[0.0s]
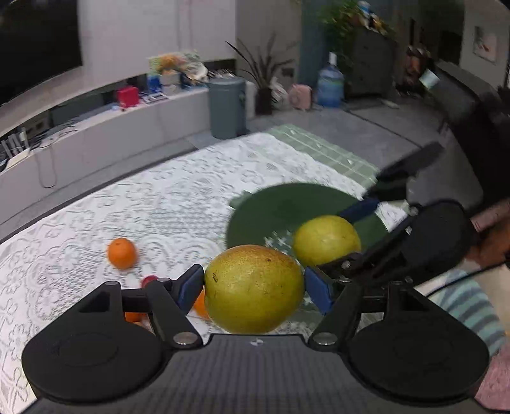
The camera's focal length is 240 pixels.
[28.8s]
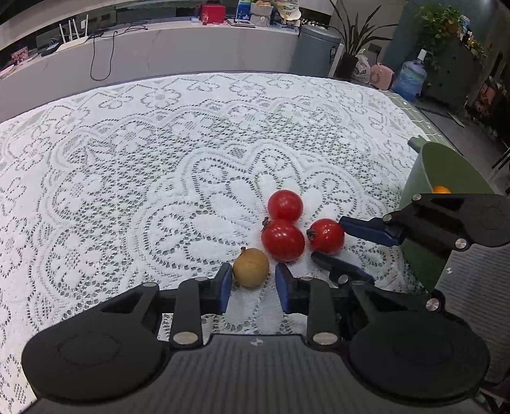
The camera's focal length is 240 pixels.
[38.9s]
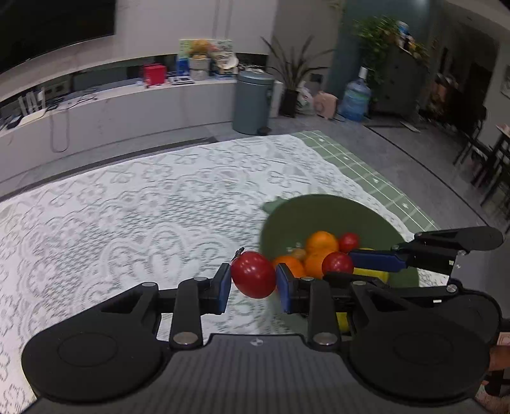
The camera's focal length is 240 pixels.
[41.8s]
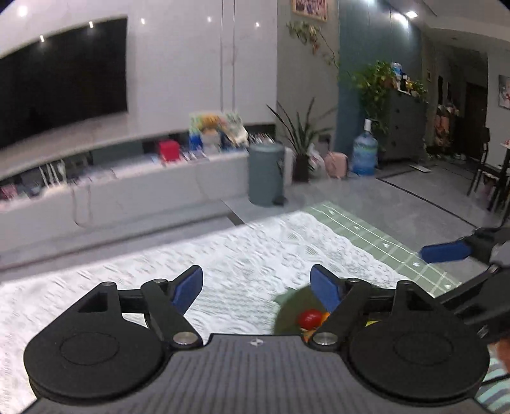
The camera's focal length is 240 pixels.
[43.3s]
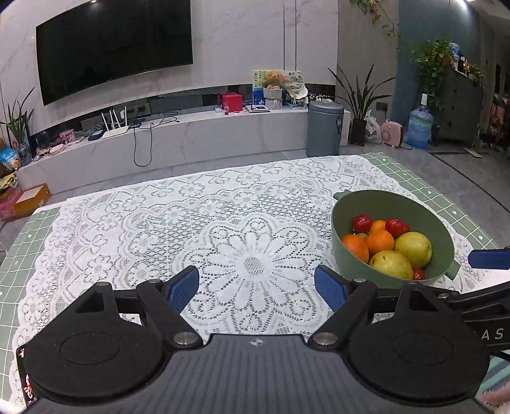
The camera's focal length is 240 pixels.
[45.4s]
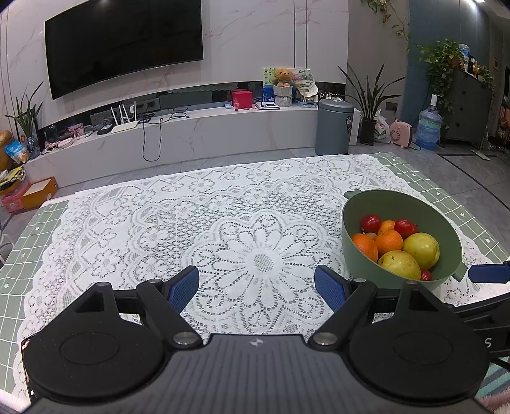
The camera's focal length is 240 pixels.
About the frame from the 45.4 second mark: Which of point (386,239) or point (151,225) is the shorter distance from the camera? It's point (386,239).
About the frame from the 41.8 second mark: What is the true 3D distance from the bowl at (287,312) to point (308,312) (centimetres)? The distance is about 4.3 cm.
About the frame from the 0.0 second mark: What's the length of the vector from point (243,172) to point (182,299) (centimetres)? It comes to 41.0 cm.
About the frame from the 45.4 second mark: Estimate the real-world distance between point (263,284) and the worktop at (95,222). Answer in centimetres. Best guess: 38.1 cm.
